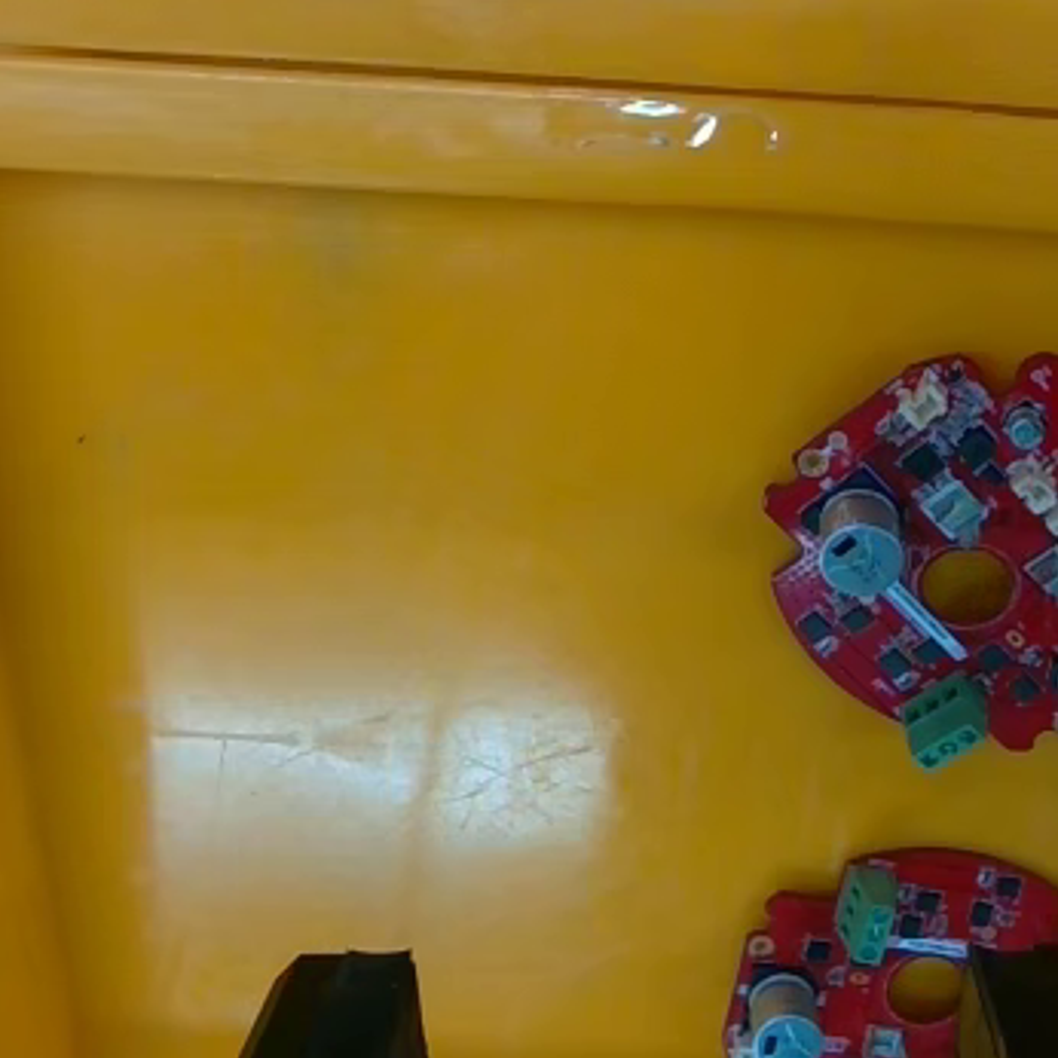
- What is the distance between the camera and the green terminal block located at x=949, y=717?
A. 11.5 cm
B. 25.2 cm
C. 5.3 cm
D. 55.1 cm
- B. 25.2 cm
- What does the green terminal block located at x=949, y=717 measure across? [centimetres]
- 1.9 cm
